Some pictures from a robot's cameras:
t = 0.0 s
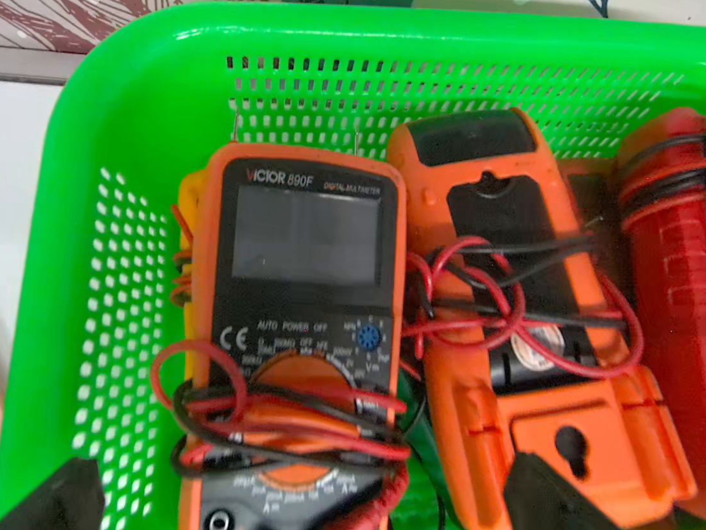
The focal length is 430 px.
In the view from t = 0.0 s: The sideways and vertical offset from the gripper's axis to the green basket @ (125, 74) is 7 cm to the left and 6 cm up.
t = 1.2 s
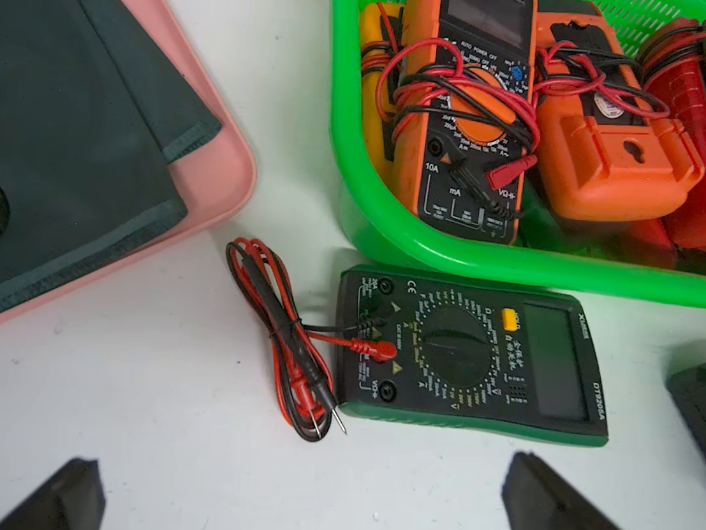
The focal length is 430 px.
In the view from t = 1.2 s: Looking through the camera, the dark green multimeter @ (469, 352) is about 25 cm away.
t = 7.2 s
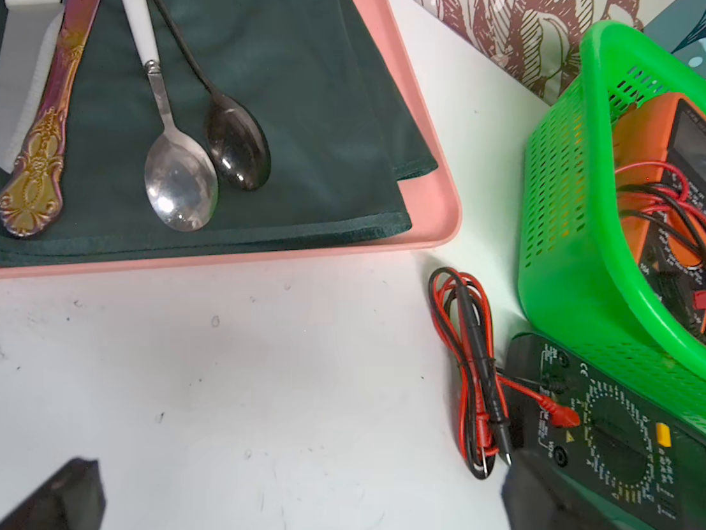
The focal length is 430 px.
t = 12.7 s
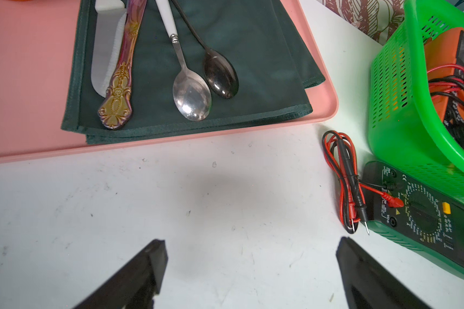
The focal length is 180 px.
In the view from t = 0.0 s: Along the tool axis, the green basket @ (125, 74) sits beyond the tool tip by 12 cm.
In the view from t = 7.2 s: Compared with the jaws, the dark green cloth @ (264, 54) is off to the left.
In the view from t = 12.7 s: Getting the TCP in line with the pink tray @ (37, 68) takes 19 cm to the left and 7 cm up.
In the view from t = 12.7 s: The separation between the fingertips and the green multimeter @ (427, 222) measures 24 cm.
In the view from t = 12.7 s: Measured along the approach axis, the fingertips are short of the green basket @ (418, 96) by 11 cm.
